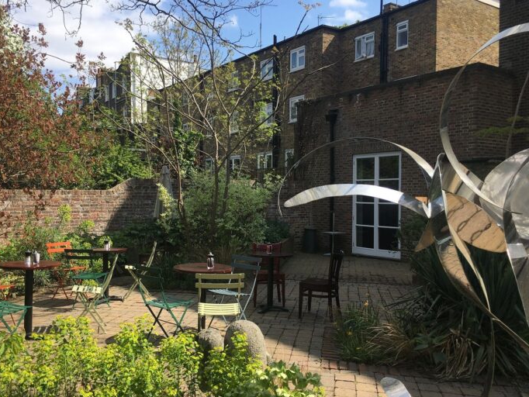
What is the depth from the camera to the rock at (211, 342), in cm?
422.7
